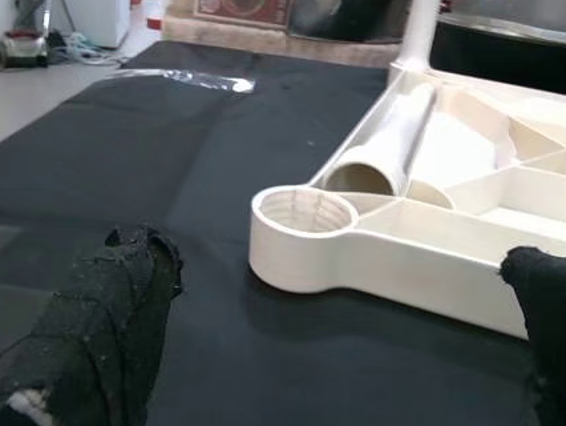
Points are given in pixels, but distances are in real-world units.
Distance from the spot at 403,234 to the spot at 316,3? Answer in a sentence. They're about 82.8 cm apart.
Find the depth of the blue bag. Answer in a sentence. I don't see any blue bag in this image.
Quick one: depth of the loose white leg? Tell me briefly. Around 34.4 cm.
